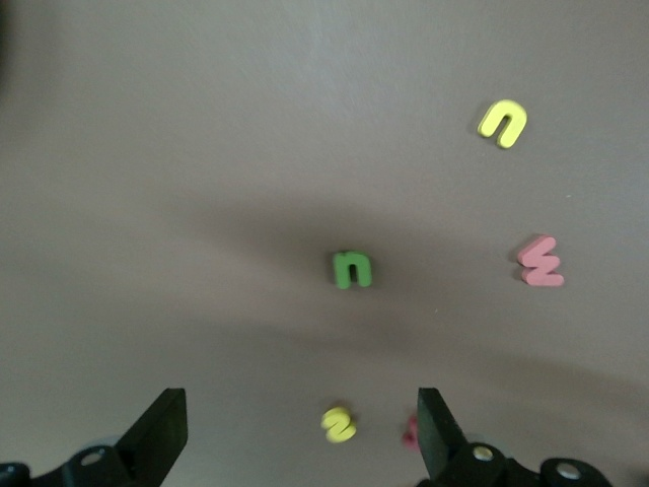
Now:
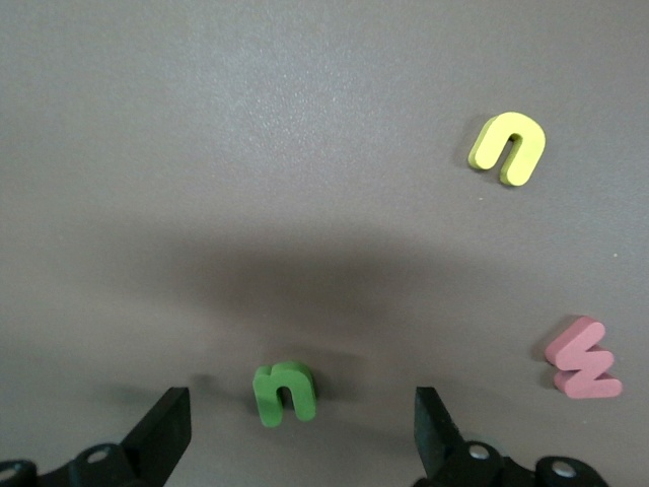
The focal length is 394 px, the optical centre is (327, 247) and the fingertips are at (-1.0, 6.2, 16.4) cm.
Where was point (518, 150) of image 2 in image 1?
[509, 124]
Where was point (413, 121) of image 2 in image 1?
[444, 103]
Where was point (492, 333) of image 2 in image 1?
[484, 242]
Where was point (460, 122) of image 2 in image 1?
[474, 105]
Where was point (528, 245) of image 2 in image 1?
[512, 186]
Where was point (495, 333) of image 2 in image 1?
[486, 242]
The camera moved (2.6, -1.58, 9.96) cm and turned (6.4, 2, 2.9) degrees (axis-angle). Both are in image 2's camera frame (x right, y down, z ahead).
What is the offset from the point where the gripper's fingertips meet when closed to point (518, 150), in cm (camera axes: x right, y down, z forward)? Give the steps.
In image 1: (509, 124)
Lens distortion: small
Corrected for the turn = (509, 124) rotated by (-6.4, -2, -2.9) degrees = (483, 164)
Shift in x = 483 - 518 = -35 px
Pixels from centre = 483 - 327 = 156 px
Depth = (focal length * move right - pixels from centre * move ahead) / shift = (394 * 2.6 - 156 * 9.96) / (-35) = (1024.4 - 1553.76) / (-35) = -529.36 / (-35) = 15.1 cm
Right of the camera = (x - centre x) * depth / focal length = (518 - 327) * 15.1 / 394 = 7.3 cm
Down from the camera = (y - centre y) * depth / focal length = (150 - 247) * 15.1 / 394 = -3.7 cm
Offset = (right, down, depth) - fingertips = (7.3, -3.7, 15.1) - (-1.0, 6.2, 16.4) = (8.3, -9.9, -1.3) cm
Is that point where the fingertips would close? no
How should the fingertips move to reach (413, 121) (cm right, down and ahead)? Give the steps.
In image 1: (444, 103)
Lens distortion: small
Corrected for the turn = (444, 103) rotated by (-6.4, -2, -2.9) degrees = (419, 147)
Shift in y = 147 - 121 = 26 px
Pixels from centre = 147 - 247 = -100 px
Depth = (focal length * move down - pixels from centre * move ahead) / shift = (394 * (-1.58) - (-100) * 9.96) / 26 = (-622.52 - (-996)) / 26 = 373.48 / 26 = 14.4 cm
Right of the camera = (x - centre x) * depth / focal length = (413 - 327) * 14.4 / 394 = 3.1 cm
Down from the camera = (y - centre y) * depth / focal length = (121 - 247) * 14.4 / 394 = -4.6 cm
Offset = (right, down, depth) - fingertips = (3.1, -4.6, 14.4) - (-1.0, 6.2, 16.4) = (4.1, -10.8, -2.0) cm
Is that point where the fingertips would close? no
